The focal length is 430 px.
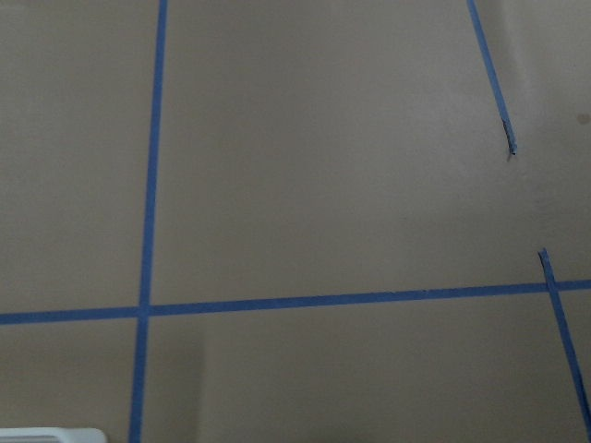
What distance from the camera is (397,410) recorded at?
1.283 feet

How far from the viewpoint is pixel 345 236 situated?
1.473 feet

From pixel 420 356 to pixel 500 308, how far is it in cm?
10.0

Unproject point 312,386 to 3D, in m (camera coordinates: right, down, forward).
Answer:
(0.015, 0.148, 0.393)

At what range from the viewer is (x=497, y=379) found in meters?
0.41

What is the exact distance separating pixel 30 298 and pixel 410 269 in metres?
0.37

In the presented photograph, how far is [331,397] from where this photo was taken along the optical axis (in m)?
0.39

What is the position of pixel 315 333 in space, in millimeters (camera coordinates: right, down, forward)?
(19, 105, 410)

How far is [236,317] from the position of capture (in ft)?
1.34

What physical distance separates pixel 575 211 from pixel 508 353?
0.613ft

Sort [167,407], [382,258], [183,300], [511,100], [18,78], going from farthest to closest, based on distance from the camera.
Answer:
[511,100]
[18,78]
[382,258]
[183,300]
[167,407]

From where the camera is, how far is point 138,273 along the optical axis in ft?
1.37

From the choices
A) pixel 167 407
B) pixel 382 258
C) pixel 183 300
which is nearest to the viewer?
pixel 167 407

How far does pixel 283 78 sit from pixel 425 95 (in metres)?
0.17

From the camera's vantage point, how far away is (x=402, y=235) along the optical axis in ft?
1.49

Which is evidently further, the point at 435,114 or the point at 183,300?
the point at 435,114

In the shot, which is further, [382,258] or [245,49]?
[245,49]

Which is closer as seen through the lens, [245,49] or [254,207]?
[254,207]

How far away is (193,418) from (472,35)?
1.833 ft

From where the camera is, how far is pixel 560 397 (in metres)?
0.41

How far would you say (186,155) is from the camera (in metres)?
0.47

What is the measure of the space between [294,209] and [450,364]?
0.709ft

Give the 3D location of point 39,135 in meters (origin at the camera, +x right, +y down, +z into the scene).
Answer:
(-0.278, -0.096, 0.465)
